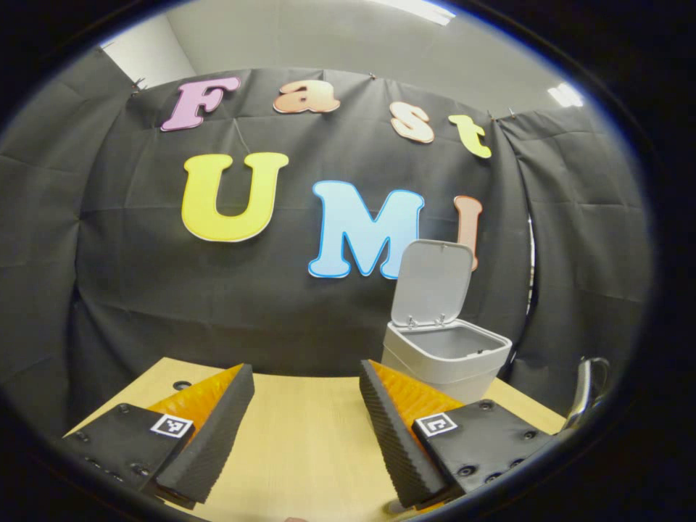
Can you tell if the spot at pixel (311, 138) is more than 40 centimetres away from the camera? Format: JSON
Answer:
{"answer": true}
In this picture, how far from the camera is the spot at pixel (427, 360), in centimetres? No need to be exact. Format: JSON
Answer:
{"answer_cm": 32}
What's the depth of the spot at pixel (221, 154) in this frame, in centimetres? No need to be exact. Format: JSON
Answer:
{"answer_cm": 60}
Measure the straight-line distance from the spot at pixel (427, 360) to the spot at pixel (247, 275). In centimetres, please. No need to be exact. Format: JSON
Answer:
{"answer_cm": 55}
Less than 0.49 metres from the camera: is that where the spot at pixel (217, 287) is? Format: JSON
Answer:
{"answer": false}
